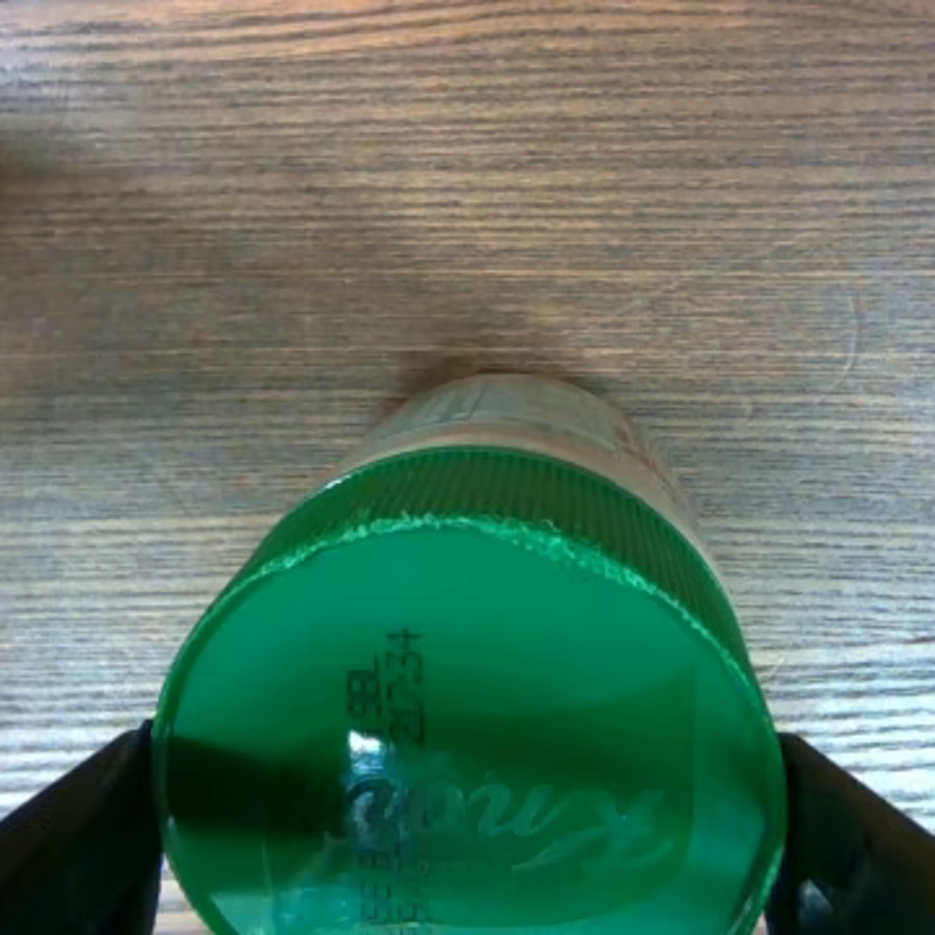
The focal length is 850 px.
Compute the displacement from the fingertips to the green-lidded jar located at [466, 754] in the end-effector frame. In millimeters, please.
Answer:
Move 1 mm to the right, 11 mm up and 8 mm back.
